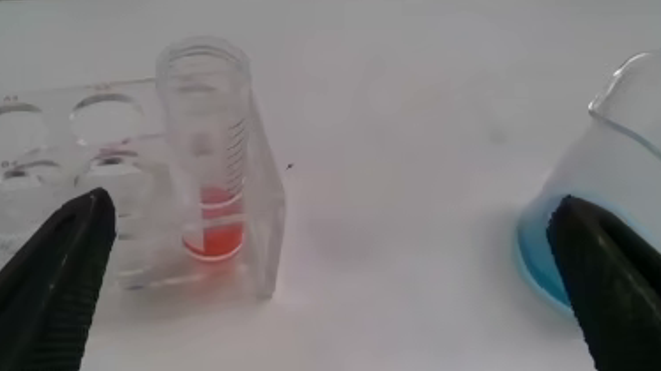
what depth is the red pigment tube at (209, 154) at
About 7.9 in
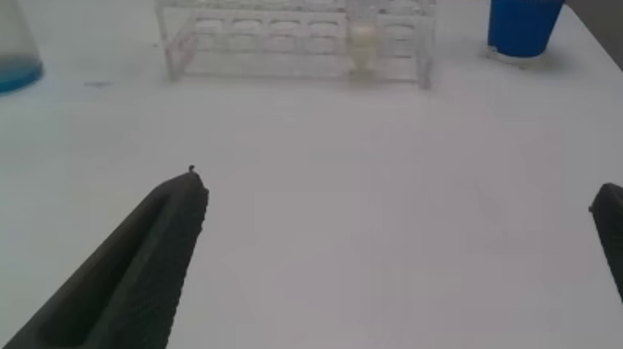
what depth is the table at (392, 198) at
About 13.5 in
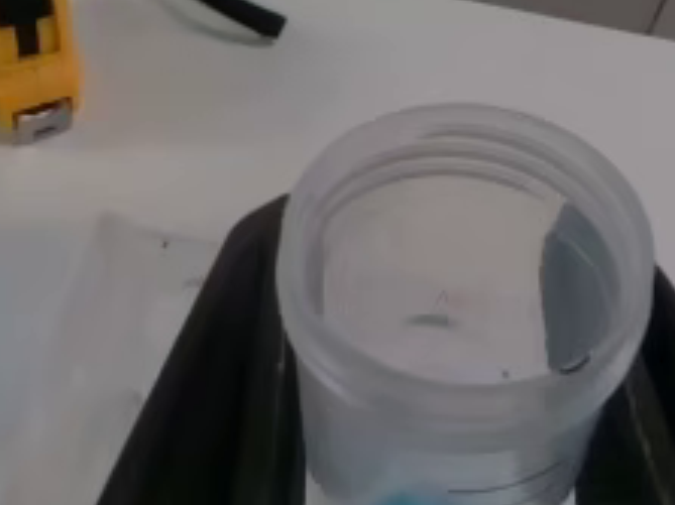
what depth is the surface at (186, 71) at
About 11.7 in
